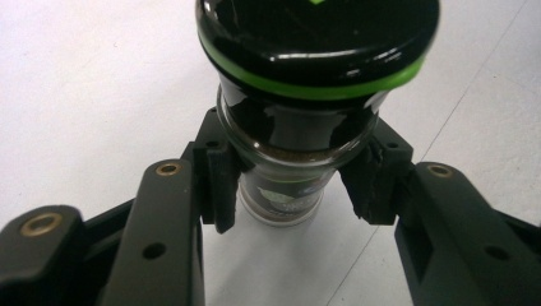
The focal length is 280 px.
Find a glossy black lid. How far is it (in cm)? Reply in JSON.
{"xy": [294, 46], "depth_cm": 3.6}
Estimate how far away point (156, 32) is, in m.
0.19
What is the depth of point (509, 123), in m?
0.16
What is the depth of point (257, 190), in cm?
8.7
